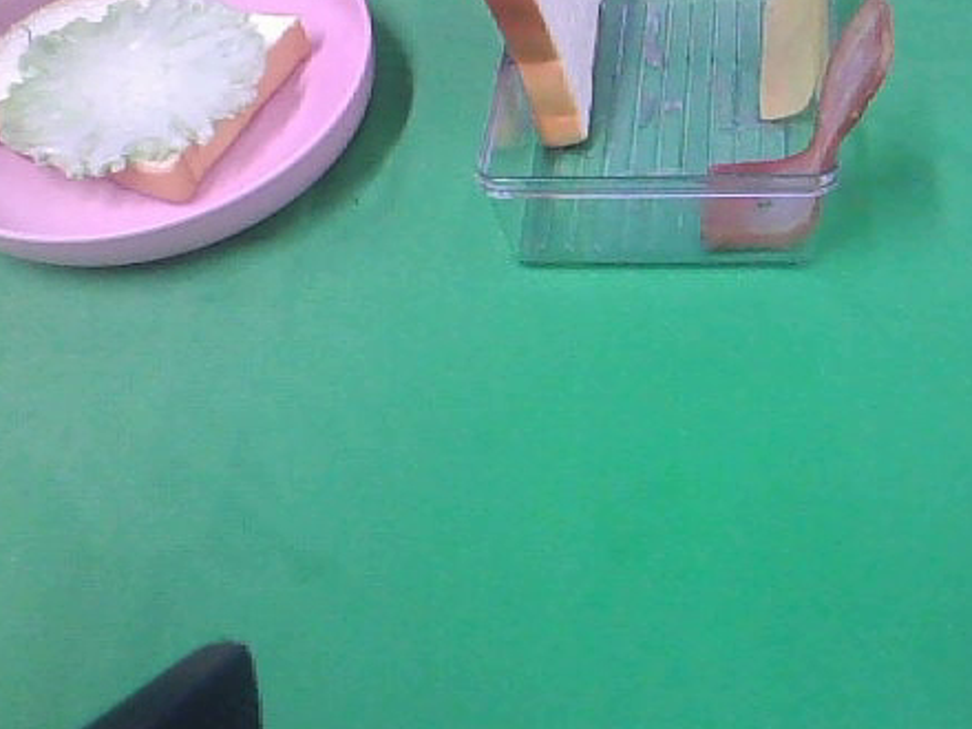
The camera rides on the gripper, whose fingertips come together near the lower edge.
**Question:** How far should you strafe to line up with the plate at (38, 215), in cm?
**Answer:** 23.9 cm left

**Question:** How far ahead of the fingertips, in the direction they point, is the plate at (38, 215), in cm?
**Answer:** about 36.9 cm

